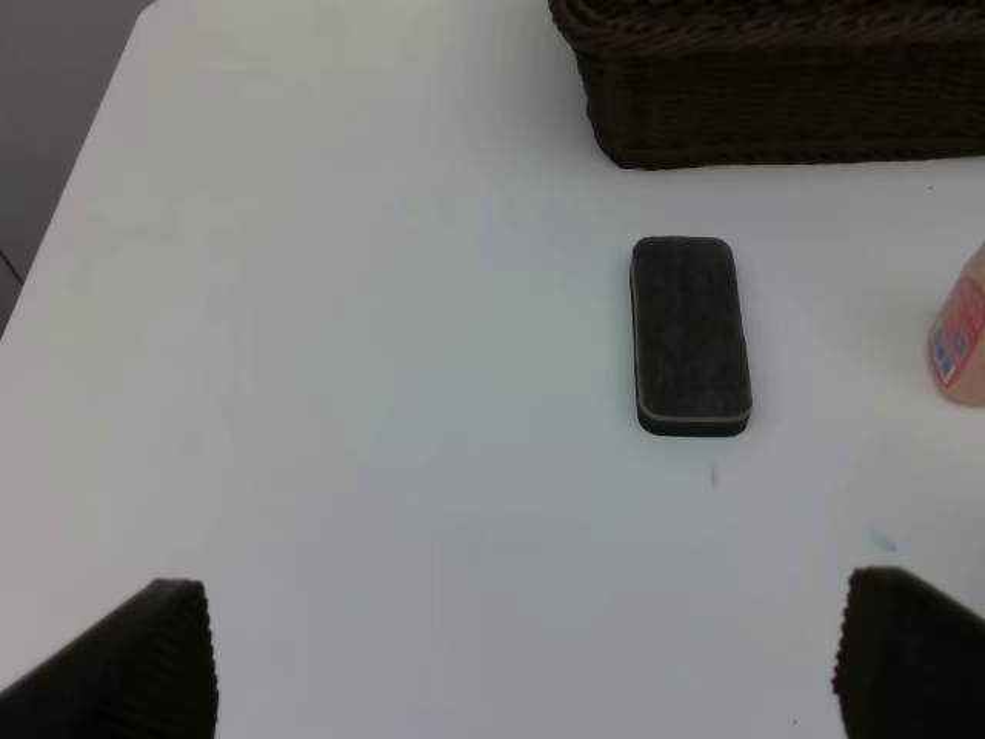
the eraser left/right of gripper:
right
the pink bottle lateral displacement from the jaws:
19.8 cm right
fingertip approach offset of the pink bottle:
28.1 cm
